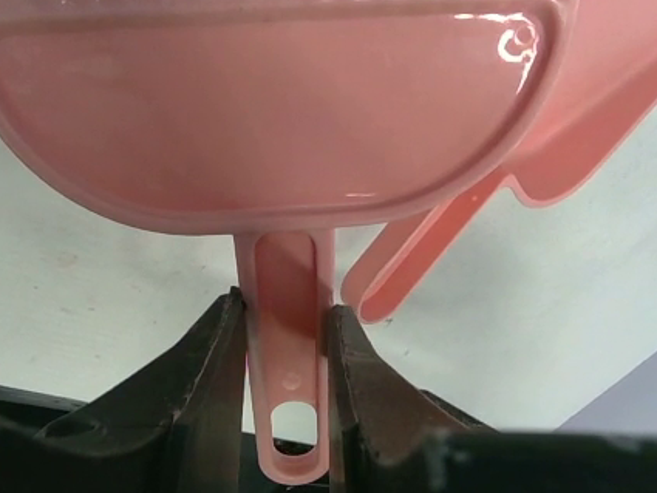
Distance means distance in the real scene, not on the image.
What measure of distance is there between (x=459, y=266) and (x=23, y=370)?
0.222 meters

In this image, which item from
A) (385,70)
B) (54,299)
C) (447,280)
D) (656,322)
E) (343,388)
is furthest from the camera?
(656,322)

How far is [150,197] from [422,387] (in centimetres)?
33.9

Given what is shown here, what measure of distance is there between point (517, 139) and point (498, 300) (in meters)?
0.275

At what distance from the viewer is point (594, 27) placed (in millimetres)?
254

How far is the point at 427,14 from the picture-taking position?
4.42 inches

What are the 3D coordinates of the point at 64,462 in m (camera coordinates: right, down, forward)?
(-0.014, 0.012, 0.032)

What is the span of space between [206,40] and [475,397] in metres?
0.435

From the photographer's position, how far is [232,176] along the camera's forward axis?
0.410 feet

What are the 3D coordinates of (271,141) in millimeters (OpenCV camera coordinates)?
(-12, -21, 122)

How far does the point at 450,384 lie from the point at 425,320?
0.107 m

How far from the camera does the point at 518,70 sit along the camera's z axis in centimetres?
12.0

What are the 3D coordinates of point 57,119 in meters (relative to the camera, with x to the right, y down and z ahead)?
(-0.052, -0.025, 0.115)

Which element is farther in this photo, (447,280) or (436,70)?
(447,280)

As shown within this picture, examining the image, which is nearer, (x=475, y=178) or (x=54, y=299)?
(x=475, y=178)

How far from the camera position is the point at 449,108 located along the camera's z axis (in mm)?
123

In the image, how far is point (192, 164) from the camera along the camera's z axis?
122 millimetres

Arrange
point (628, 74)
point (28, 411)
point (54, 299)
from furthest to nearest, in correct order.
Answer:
point (628, 74) > point (28, 411) > point (54, 299)

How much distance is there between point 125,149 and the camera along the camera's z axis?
11.9 centimetres

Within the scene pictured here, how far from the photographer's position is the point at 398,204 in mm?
134

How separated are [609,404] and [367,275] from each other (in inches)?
22.23

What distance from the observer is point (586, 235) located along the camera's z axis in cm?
38.3

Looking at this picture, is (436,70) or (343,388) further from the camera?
(436,70)
